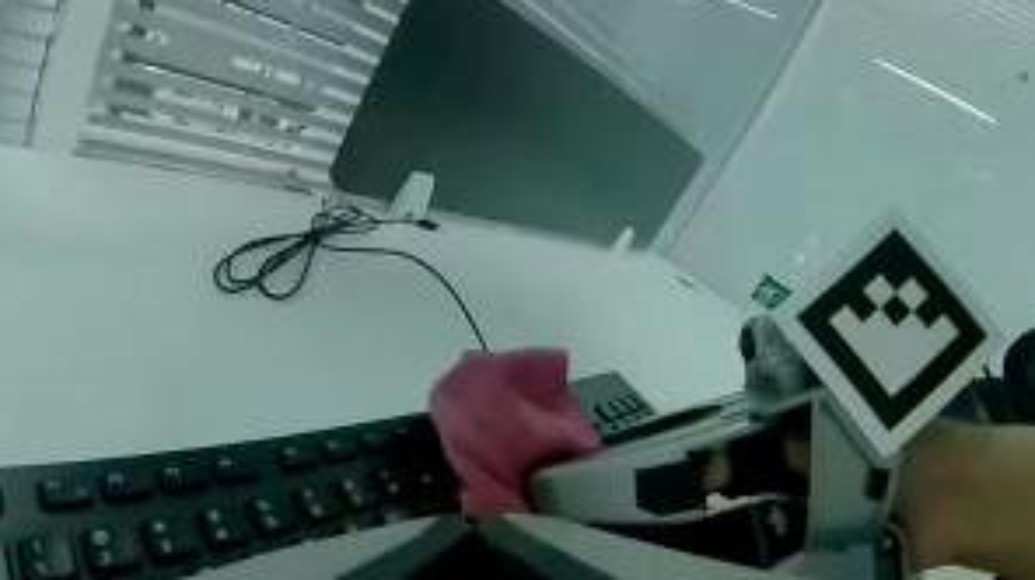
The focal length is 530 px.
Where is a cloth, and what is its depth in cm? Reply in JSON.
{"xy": [505, 417], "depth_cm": 23.6}
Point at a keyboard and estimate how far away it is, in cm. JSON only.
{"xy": [173, 508], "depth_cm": 15.5}
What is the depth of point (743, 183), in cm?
116.7
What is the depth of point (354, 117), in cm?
48.3
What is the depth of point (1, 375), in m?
0.178
